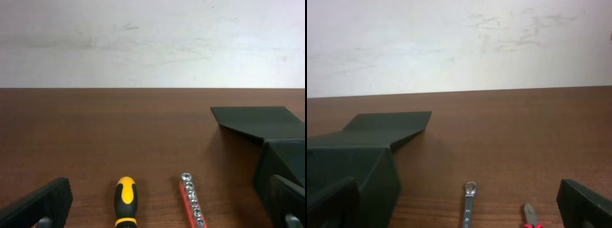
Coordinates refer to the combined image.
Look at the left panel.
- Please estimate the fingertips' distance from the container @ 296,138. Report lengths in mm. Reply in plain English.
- Something like 272 millimeters.
